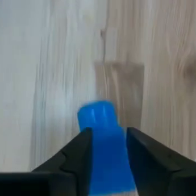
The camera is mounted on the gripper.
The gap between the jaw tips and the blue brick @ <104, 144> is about 0.9 centimeters.
